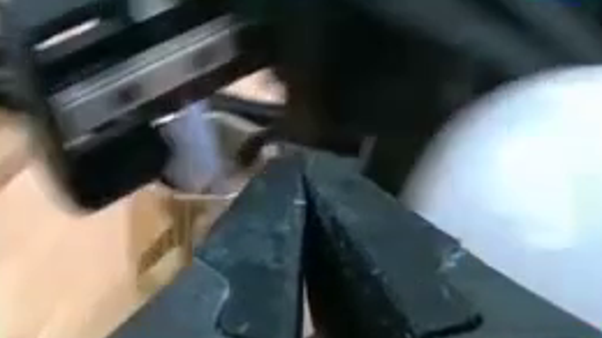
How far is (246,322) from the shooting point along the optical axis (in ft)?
0.204

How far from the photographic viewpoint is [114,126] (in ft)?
0.556

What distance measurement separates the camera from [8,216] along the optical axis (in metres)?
0.485

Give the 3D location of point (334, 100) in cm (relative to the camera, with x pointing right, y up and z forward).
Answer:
(0.8, 1.7, 17.9)

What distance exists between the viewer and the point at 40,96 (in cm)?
15.0

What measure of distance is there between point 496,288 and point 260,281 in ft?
0.068

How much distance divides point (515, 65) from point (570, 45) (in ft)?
0.043

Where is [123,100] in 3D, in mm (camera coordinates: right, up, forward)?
(-39, 15, 160)

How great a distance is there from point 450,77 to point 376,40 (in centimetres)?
1.8

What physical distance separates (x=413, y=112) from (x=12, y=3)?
9.0 centimetres

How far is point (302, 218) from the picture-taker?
84 mm

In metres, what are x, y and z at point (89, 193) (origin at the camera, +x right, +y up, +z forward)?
(-0.048, -0.005, 0.169)

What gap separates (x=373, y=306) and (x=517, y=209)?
0.041 m

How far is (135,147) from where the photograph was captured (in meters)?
0.176

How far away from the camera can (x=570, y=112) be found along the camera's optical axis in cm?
11.4

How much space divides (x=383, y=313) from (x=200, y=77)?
113 millimetres

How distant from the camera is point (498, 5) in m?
0.160

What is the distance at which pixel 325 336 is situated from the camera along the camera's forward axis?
0.094 metres
